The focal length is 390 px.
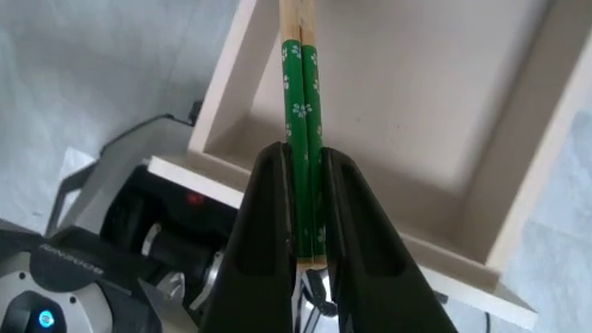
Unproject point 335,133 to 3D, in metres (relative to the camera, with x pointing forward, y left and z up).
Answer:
(0.551, -0.055, 0.047)

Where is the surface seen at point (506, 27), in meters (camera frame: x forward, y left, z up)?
(0.519, -0.275, 0.182)

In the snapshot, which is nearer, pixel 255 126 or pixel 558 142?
pixel 558 142

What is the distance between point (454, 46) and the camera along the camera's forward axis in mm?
530

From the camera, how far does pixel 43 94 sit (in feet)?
3.33

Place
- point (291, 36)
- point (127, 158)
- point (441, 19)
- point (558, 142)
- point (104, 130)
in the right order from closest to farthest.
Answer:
point (291, 36) < point (558, 142) < point (441, 19) < point (127, 158) < point (104, 130)

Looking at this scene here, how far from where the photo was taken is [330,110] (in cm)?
55.4

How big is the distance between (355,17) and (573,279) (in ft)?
2.56

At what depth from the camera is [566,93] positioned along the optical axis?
379mm

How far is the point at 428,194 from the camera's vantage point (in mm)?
536

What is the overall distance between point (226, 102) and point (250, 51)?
0.222ft

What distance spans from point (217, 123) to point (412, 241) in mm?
244

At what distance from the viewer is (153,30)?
95.5cm

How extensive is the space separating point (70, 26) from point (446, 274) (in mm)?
1064

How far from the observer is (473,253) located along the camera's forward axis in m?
0.43

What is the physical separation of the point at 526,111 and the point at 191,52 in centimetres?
75.2

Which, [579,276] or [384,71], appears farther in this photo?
[579,276]

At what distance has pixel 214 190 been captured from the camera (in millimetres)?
385

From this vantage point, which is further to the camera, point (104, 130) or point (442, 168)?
point (104, 130)

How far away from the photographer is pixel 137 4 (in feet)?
3.13

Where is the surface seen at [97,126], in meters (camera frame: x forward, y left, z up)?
(1.001, 0.527, 0.107)

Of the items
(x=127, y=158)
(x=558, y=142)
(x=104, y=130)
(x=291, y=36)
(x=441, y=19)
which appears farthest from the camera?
(x=104, y=130)

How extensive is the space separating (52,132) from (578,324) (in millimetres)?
1381
